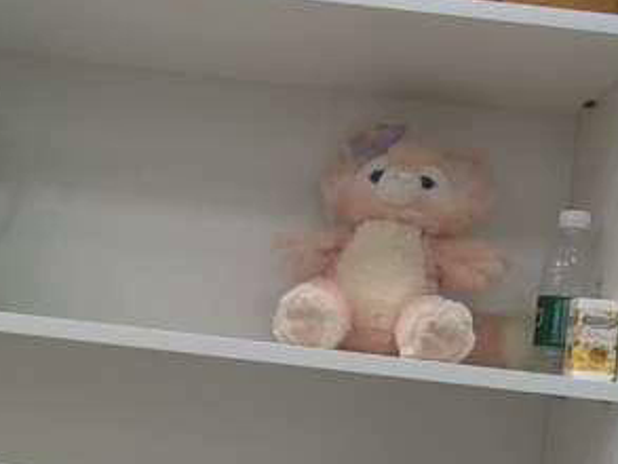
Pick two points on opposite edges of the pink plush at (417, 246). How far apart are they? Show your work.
Real size ≈ 19.6 cm
Opposite edges: (323, 232), (503, 259)
Size in pixels = √((503 − 323)² + (259 − 232)²) = 182 px
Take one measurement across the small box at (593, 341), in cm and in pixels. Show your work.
Real size ≈ 7.8 cm
Opposite edges: (589, 379), (598, 299)
Size in pixels = √((598 − 589)² + (379 − 299)²) = 81 px
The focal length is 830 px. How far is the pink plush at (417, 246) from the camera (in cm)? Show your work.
Depth = focal length × real size / size in pixels = 830 × 19.6 / 182 = 89.4 cm
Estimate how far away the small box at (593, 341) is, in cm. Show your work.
Depth = focal length × real size / size in pixels = 830 × 7.8 / 81 = 79.9 cm
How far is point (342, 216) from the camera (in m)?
0.93
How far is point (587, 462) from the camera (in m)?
0.85
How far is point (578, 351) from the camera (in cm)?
80.3
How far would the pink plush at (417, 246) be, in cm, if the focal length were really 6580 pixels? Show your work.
Depth = focal length × real size / size in pixels = 6580 × 19.6 / 182 = 708.6 cm
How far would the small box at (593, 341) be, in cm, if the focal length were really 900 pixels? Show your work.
Depth = focal length × real size / size in pixels = 900 × 7.8 / 81 = 86.7 cm
